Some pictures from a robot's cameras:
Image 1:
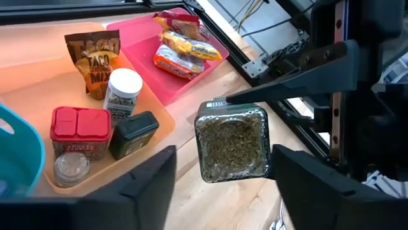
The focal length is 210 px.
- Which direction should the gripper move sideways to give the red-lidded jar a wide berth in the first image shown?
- right
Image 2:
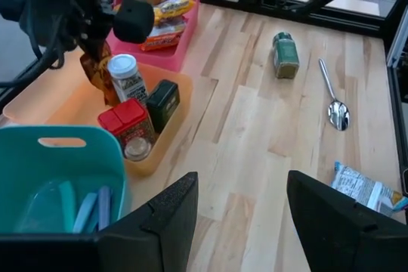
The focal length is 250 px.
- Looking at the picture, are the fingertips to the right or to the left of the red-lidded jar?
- right
